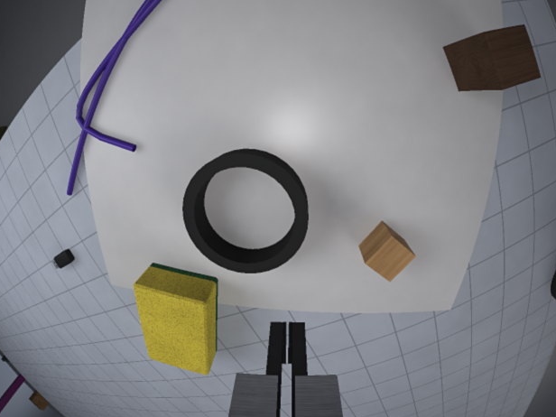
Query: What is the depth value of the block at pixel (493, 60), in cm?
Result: The block at pixel (493, 60) sits about 11.4 centimeters away.
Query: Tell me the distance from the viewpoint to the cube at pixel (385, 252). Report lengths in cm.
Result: It's about 19.4 centimeters away.
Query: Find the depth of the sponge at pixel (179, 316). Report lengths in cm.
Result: About 22.2 centimeters.
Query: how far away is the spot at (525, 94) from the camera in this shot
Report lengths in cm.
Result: Around 16.3 centimeters.
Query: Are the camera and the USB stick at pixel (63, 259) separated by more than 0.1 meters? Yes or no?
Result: yes
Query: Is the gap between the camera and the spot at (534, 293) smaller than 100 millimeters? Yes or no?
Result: no
